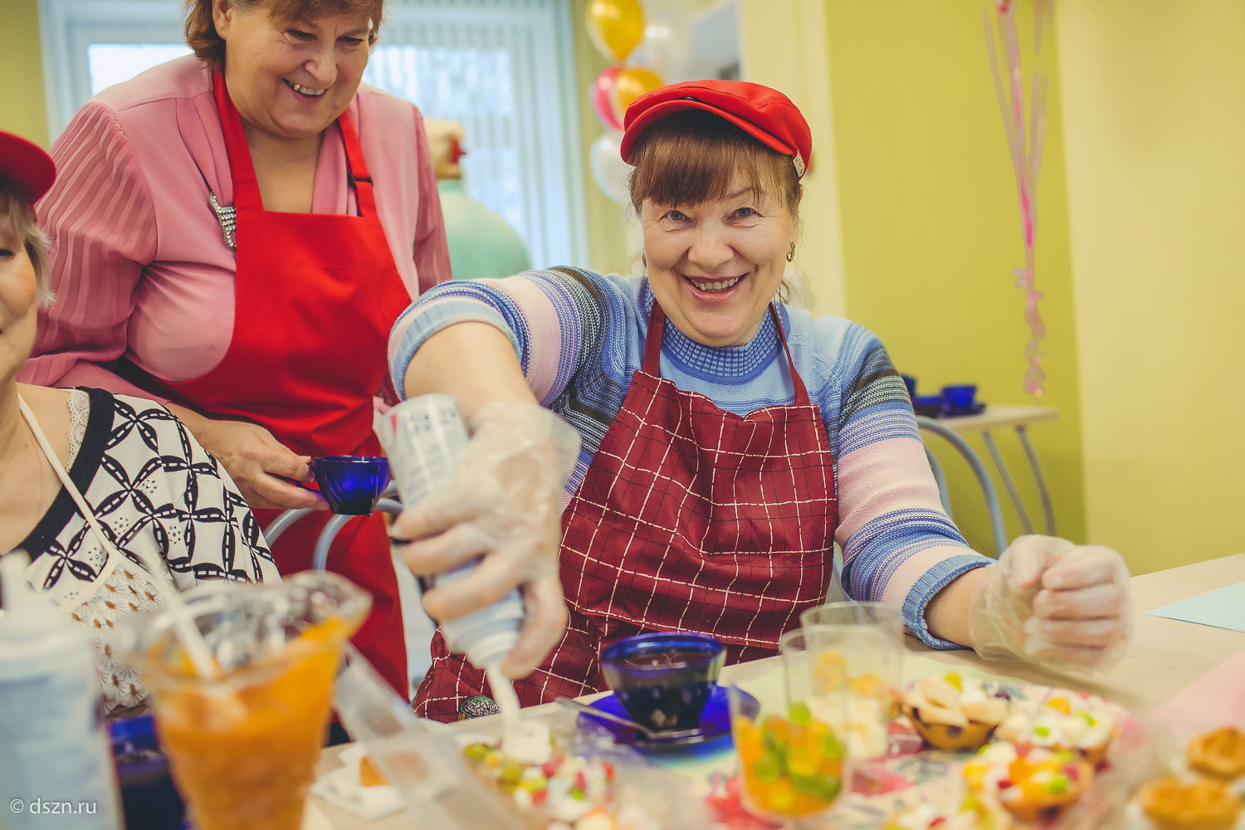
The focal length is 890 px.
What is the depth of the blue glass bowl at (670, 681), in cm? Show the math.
Edges: (600, 658), (725, 658)
Real size: about 10.5 cm
Size in the image = 725 - 600 = 125 px
Distance = focal length * real size / size in the image = 890 * 10.5 / 125 = 74.8 cm
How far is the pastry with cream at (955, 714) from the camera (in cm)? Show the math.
Edges: (901, 708), (1009, 708)
Real size: about 8.8 cm
Size in the image = 1009 - 901 = 108 px
Distance = focal length * real size / size in the image = 890 * 8.8 / 108 = 72.5 cm
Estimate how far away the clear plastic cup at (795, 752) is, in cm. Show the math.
Edges: (791, 700), (791, 817)
Real size: about 7.7 cm
Size in the image = 817 - 700 = 117 px
Distance = focal length * real size / size in the image = 890 * 7.7 / 117 = 58.6 cm
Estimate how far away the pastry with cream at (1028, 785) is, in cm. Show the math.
Edges: (962, 769), (1088, 787)
Real size: about 8.6 cm
Size in the image = sqrt((1088 - 962)^2 + (787 - 769)^2) = 127 px
Distance = focal length * real size / size in the image = 890 * 8.6 / 127 = 60.3 cm
